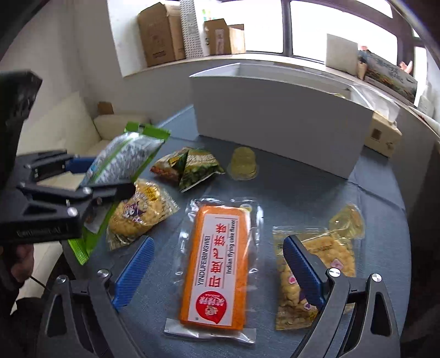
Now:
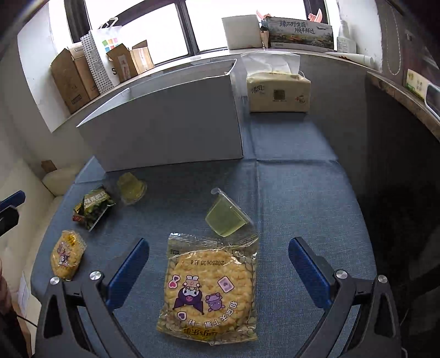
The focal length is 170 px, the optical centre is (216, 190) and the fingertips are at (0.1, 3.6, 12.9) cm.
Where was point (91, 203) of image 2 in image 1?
[196, 162]
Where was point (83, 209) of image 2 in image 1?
[182, 165]
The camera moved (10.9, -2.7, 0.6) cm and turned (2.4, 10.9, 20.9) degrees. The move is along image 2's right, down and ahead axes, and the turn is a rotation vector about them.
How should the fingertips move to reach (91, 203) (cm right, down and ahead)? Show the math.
Match in image 1: (196, 162)
Lens distortion: too large to triangulate
Depth by eye: about 20.0 cm
Right of the camera: about -18.6 cm
Down from the camera: about 1.8 cm
From the fingertips = (right, down, depth) - fingertips = (-18.6, 1.8, 20.0) - (0.1, 3.6, 12.9) = (-18.7, -1.8, 7.1) cm
Would closing now pinch that exact spot? no
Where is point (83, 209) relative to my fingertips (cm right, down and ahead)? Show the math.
Match in image 1: (182, 165)
Lens distortion: too large to triangulate
Depth by eye: about 19.5 cm
Right of the camera: about -20.1 cm
Down from the camera: about 2.9 cm
From the fingertips = (right, down, depth) - fingertips = (-20.1, 2.9, 19.5) - (0.1, 3.6, 12.9) = (-20.2, -0.7, 6.6) cm
Would closing now pinch that exact spot? no
